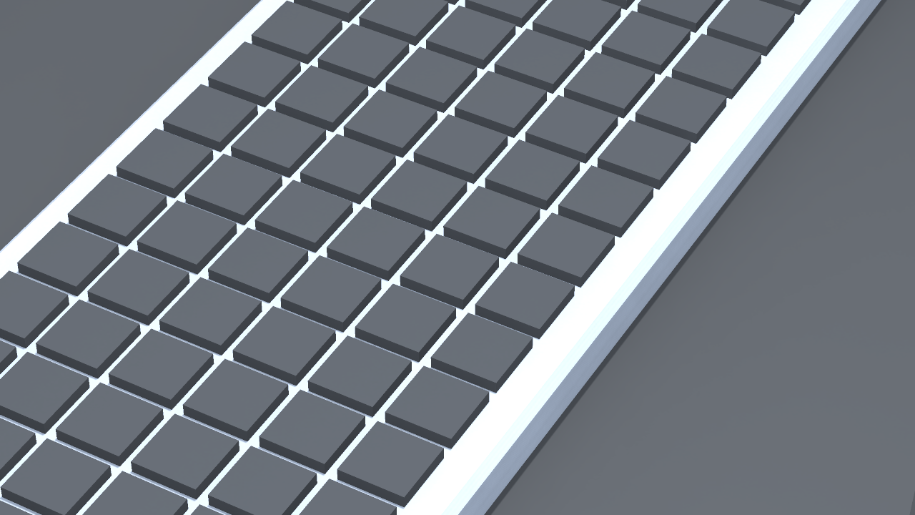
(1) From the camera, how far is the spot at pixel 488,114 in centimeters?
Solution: 66.8
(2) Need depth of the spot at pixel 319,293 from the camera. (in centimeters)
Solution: 62.3
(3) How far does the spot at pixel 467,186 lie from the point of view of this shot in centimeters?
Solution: 65.4
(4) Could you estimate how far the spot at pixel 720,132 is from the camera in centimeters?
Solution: 66.7
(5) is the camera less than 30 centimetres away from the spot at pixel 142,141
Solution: No.
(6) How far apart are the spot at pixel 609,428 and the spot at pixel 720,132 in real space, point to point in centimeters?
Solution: 8.9
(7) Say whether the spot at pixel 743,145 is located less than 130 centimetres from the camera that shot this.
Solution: Yes.
